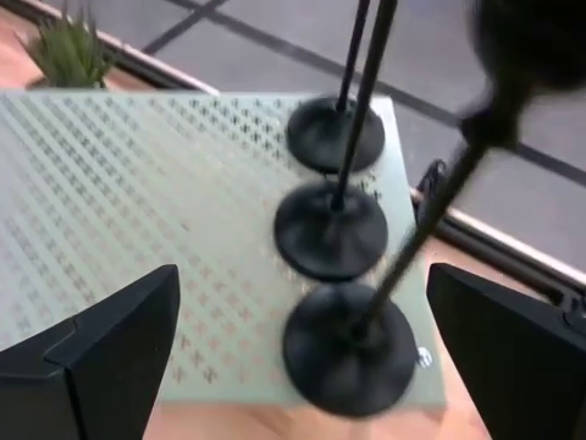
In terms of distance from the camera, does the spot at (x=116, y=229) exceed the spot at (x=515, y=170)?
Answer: No
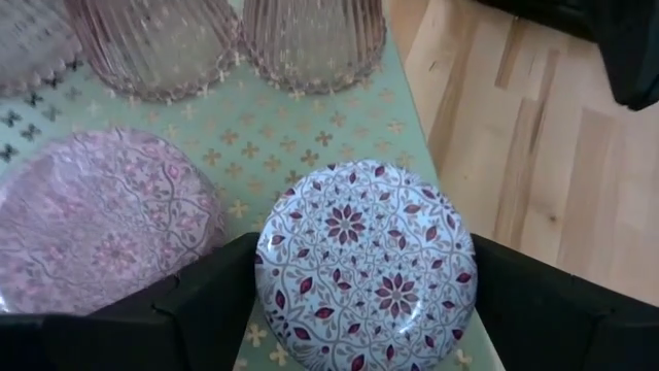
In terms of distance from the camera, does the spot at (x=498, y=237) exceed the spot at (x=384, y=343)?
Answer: Yes
